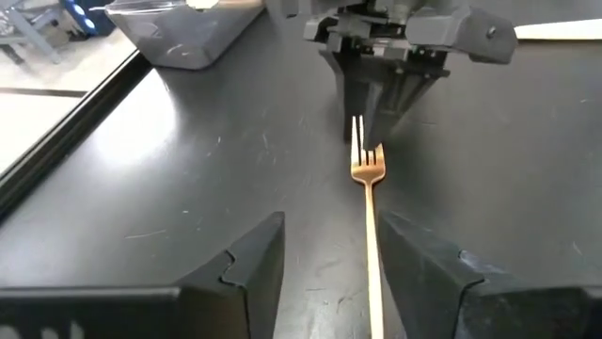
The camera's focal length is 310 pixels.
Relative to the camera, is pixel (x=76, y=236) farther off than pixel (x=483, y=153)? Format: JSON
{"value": true}
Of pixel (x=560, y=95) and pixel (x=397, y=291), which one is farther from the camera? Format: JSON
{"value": "pixel (x=560, y=95)"}
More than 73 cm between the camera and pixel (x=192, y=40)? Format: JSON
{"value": false}
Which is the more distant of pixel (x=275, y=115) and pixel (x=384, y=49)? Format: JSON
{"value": "pixel (x=275, y=115)"}
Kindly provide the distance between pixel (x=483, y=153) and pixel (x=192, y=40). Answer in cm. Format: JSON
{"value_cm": 34.9}
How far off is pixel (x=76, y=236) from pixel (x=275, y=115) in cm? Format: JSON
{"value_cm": 22.2}
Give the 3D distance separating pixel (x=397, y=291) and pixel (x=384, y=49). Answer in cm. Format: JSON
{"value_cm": 16.1}
